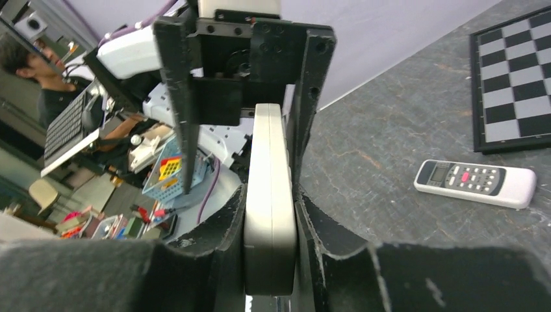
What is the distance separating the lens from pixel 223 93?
0.749 feet

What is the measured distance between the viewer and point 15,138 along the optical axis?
13.639 ft

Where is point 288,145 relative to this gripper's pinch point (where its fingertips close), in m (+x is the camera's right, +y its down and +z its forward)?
(0.013, -0.026, 0.078)

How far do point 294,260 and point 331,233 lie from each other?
0.03m

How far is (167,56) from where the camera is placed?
18.7 centimetres

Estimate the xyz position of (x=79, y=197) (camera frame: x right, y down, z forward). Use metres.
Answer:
(-3.374, 0.699, 4.830)

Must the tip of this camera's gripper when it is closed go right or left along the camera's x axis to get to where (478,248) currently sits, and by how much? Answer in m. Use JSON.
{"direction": "right", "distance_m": 0.027}

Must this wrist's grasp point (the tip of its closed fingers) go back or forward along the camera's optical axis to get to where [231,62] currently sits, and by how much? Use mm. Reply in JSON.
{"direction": "forward", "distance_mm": 69}

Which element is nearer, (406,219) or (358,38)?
(406,219)

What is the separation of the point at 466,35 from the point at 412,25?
0.14 metres

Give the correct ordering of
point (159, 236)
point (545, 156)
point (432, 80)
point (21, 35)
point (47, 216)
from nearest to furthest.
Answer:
point (545, 156) → point (432, 80) → point (21, 35) → point (159, 236) → point (47, 216)

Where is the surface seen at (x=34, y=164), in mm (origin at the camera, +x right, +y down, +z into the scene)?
(-3752, 112, 4349)

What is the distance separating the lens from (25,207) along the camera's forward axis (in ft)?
13.87

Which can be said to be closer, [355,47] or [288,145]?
[288,145]

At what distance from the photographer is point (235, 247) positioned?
8.7cm

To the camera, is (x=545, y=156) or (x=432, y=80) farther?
(x=432, y=80)

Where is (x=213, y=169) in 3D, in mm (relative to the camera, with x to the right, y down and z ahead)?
(-192, 41, 892)

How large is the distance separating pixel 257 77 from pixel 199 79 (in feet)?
0.15

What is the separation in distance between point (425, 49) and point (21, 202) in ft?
18.28

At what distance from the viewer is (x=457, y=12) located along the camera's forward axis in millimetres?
687

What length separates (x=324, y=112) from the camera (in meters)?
0.74

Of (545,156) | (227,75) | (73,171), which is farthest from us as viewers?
(73,171)

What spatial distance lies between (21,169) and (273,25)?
18.390 ft

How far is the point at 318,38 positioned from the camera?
192mm

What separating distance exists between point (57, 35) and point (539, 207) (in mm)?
984

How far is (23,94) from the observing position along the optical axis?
3.97m

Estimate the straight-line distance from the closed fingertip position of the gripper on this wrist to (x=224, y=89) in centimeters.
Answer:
11.1
